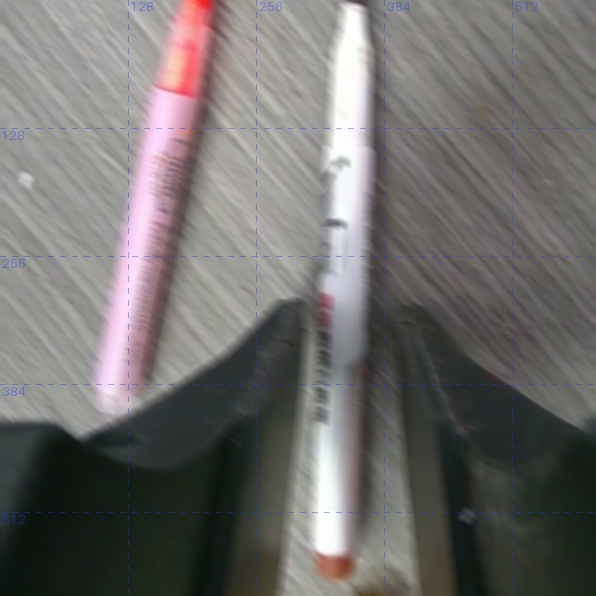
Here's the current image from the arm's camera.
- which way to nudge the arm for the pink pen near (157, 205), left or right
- I'm going with left.
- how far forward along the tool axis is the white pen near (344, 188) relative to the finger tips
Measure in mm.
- The white pen near (344, 188): 18 mm.
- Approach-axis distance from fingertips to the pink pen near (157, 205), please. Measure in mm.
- Something like 21 mm.
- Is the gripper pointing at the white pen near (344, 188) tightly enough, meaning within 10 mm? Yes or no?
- no
